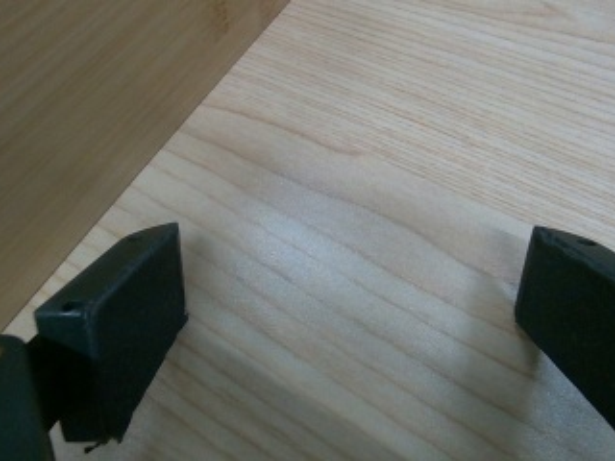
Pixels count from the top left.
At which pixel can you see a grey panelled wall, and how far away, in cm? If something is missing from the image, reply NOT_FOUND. NOT_FOUND
How far apart, point to point, are point (246, 425) and point (398, 315) in cm? No need to be exact. approx. 5 centimeters
Locate the box wall and estimate the distance from the camera (cm). If something is missing from the image, reply NOT_FOUND. (47, 123), 11 centimeters
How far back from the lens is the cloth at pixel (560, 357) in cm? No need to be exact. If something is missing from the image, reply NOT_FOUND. NOT_FOUND
